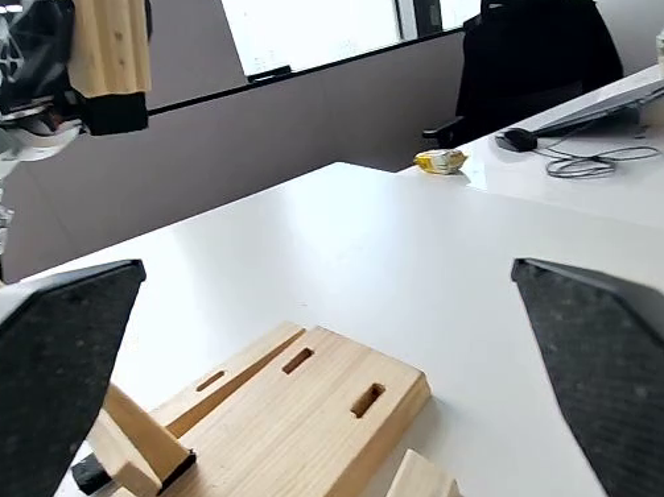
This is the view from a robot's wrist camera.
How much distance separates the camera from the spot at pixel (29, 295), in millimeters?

About 65 mm.

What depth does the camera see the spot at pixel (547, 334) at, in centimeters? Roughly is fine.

Close to 8 cm.

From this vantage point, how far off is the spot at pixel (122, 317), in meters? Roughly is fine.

0.09 m or so.

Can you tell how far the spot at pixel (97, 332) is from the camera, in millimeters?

I'd estimate 79 mm.

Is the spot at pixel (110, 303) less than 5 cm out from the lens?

No

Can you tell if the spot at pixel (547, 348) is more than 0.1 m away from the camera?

No

